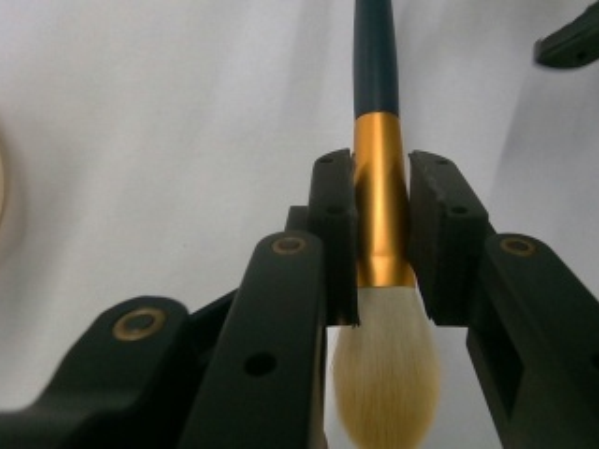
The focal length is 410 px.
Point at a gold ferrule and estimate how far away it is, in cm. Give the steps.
Position in the image: (380, 191)
Edges: (380, 112), (386, 284)
Size in the image = sqrt((386 - 380)**2 + (284 - 112)**2) = 172 px
Real size ~ 4.3 cm
Depth = focal length * real size / size in the image = 410 * 4.3 / 172 = 10.2 cm
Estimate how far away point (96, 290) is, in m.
0.16
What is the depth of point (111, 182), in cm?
16.7
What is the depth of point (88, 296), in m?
0.16
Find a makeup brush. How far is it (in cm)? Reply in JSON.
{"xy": [386, 369], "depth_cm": 9.2}
